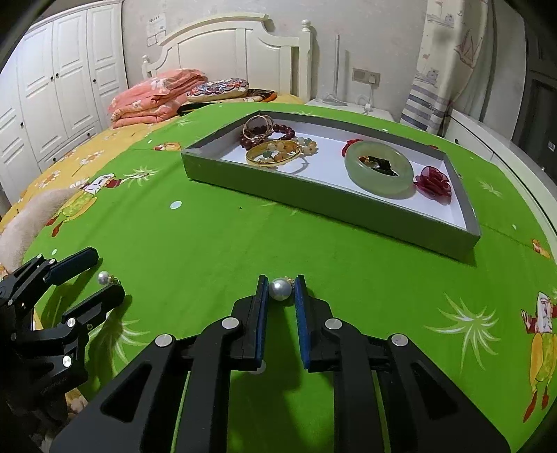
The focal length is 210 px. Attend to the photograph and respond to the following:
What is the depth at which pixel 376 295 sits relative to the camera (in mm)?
124

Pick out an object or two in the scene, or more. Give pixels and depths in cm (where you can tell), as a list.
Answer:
- green cartoon bedspread [208, 227]: 16.9 cm
- jade bangle [379, 169]
- gold bangle [273, 153]
- grey tray [327, 206]: 16.4 cm
- red flower [434, 184]: 18.1 cm
- white wardrobe [52, 87]

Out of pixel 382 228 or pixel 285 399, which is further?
pixel 382 228

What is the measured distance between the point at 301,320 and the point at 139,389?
0.07m

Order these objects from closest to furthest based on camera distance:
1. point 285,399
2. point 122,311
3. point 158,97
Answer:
point 285,399 < point 122,311 < point 158,97

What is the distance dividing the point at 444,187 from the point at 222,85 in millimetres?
1167

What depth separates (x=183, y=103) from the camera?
1.09 meters

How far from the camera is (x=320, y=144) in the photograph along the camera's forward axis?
0.27m

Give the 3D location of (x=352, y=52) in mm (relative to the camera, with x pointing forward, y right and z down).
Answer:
(908, 433, -1070)

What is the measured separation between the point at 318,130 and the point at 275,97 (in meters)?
1.09

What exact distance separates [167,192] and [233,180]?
0.08m

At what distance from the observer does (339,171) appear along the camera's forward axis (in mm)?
220

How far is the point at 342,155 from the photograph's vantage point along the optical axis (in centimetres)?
24.5

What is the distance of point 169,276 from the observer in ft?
0.45

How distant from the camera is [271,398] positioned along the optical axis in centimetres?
8.5

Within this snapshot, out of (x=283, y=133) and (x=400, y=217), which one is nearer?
(x=400, y=217)

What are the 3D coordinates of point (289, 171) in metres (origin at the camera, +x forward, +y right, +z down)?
(0.221, 0.010, -0.062)

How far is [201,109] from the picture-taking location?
0.46 metres
